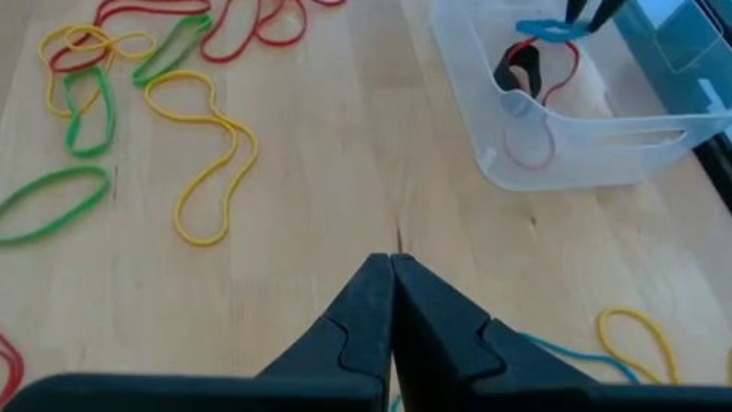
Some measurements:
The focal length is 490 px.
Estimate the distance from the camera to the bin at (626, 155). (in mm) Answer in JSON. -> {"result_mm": 295}
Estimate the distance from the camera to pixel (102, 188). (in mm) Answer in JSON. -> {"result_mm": 272}
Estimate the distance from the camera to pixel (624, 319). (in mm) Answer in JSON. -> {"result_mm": 286}
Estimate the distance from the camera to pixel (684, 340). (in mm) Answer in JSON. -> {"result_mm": 286}
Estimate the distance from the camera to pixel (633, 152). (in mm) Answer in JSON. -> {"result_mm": 293}
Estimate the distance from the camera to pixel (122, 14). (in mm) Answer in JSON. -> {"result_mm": 343}
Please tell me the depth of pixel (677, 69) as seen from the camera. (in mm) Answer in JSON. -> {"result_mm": 369}
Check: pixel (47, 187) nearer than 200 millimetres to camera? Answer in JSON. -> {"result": false}
